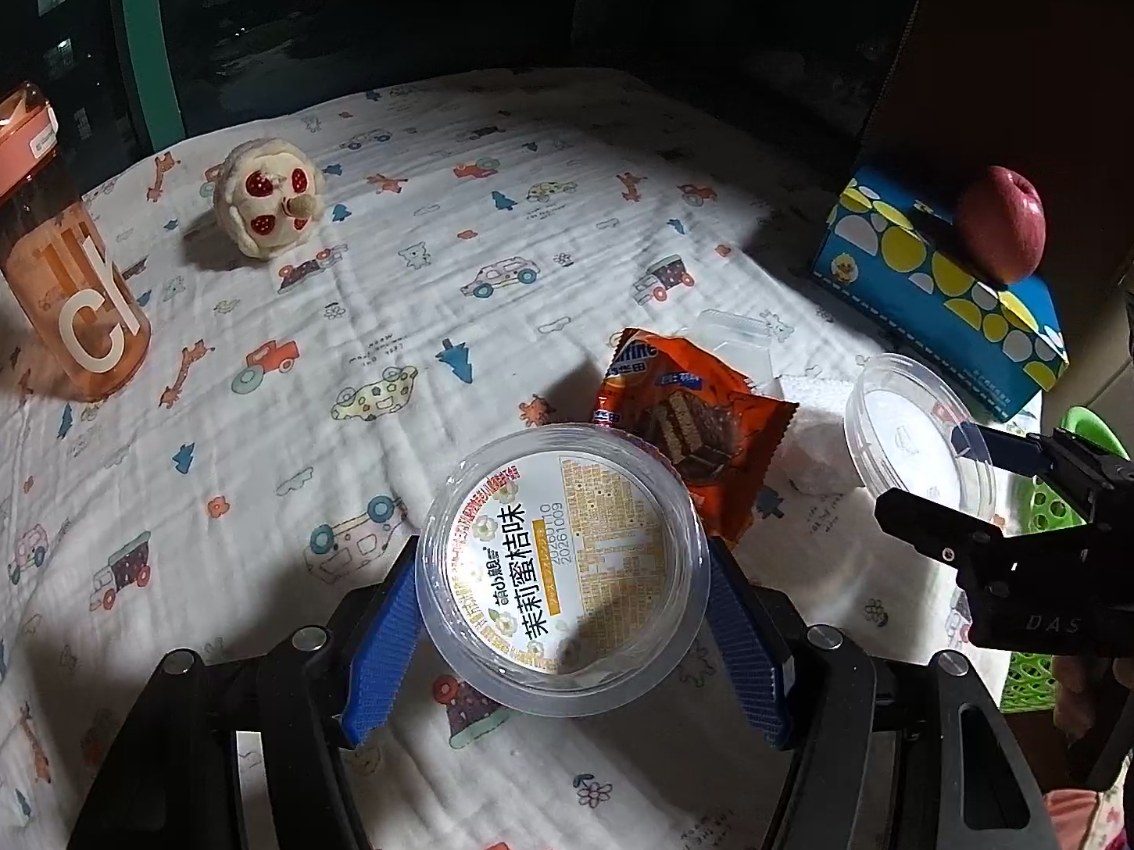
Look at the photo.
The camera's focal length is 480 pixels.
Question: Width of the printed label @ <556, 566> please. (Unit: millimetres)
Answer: about 54 millimetres

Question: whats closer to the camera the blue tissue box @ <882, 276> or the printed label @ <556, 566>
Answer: the printed label

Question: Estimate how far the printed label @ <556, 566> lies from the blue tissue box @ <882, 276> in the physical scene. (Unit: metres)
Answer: about 0.328 metres

